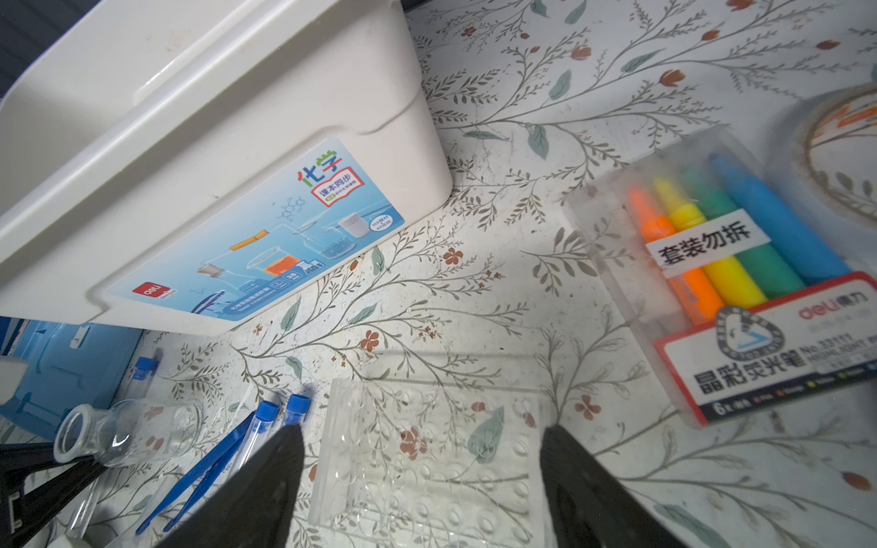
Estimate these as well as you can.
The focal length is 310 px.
### From fingertips to the white bin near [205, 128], what's the distance? Use centimeters. A rough figure will do. Number only.
15

### Would a 4.7 centimetres advance of the TCP along its approach vector fall short of the blue tweezers? True or false?
true

### Looking down from my wrist, is the test tube near [266, 412] off to my left? True or false?
true

### Self-check: in my camera frame, up or down to aim at the blue tweezers?
down

### Is the highlighter pack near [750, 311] left or right of the gripper, and by how much? Use centimeters. A rough figure will do. Number only. Count right as positive.
16

### Tell me whether the jaws would still fall short of the test tube near [266, 412] once pushed 6 centimetres along their axis. True or false?
true

### Still short of the highlighter pack after the jaws advance 14 centimetres straight ahead? True or false?
false

### The blue tweezers are on the left or the right of the end effector?
left

